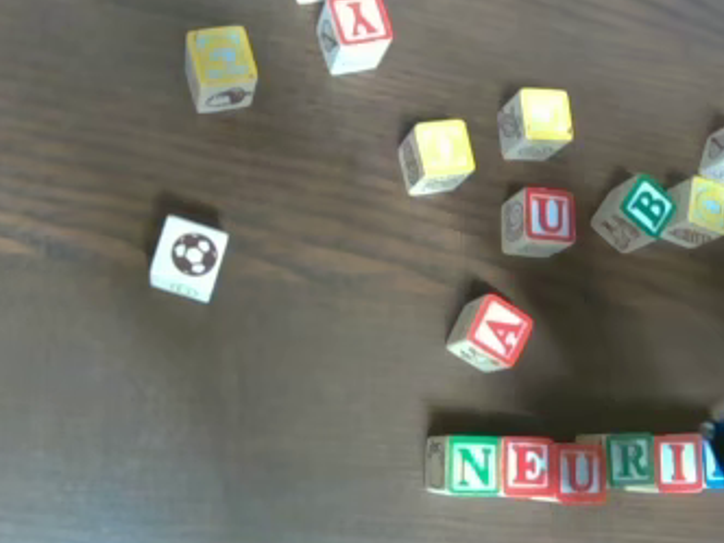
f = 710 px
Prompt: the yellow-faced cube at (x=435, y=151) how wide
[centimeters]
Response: 4.0

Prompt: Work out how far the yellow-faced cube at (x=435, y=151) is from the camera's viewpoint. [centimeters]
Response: 37.8

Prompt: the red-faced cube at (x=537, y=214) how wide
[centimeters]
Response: 3.9

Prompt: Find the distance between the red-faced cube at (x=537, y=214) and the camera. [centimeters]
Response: 38.8

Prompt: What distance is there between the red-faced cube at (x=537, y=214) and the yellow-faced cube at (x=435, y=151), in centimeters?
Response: 6.6

